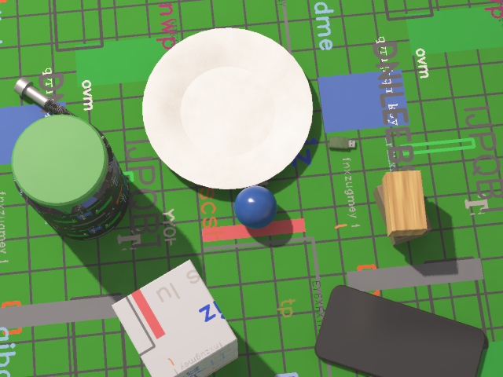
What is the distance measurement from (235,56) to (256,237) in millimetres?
192

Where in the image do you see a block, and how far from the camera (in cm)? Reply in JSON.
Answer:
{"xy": [404, 203], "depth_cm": 88.1}

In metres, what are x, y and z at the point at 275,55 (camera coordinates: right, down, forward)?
(0.025, -0.139, 0.964)

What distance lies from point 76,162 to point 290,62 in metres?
0.273

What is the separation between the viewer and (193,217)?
936mm

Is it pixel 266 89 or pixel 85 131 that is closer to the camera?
pixel 85 131

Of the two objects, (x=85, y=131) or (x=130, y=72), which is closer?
(x=85, y=131)

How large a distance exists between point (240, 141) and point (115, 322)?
0.221m

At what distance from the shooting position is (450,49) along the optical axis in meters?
0.984

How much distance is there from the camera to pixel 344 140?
3.124ft

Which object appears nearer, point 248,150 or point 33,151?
point 33,151

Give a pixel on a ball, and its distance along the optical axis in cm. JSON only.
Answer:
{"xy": [255, 207], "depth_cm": 89.6}

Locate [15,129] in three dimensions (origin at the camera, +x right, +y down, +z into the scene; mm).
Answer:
(-244, -61, 957)

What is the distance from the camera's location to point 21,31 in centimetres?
98.3

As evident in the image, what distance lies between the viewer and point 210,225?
934mm

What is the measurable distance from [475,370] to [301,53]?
36.9 centimetres

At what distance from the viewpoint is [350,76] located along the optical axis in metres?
0.975

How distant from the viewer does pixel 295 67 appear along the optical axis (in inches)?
37.75

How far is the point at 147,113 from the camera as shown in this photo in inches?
37.19
